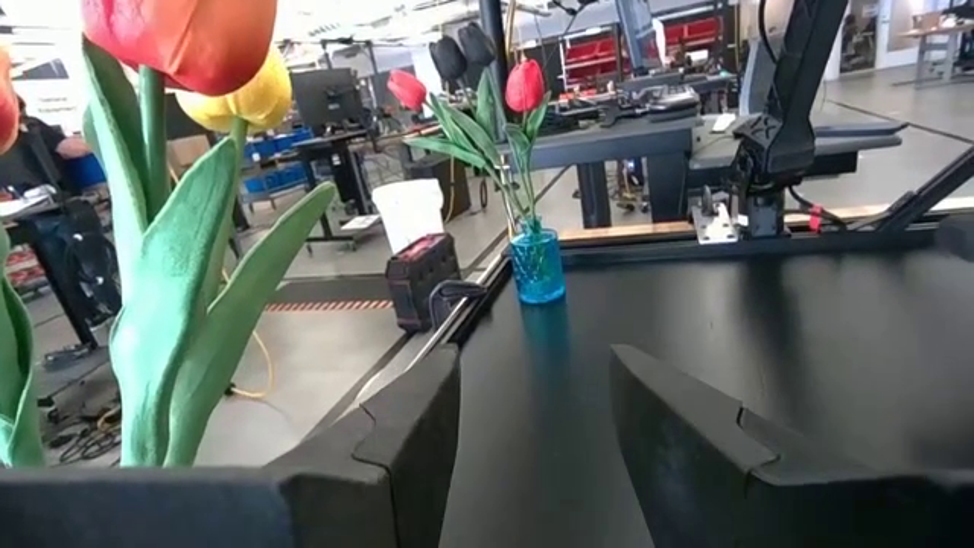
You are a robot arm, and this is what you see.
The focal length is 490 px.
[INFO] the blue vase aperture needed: 5.9cm
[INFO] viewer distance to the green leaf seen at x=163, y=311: 11.9cm
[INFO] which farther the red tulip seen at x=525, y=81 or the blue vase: The blue vase
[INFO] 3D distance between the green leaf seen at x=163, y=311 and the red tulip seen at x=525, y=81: 38.3cm
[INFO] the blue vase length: 10.0cm
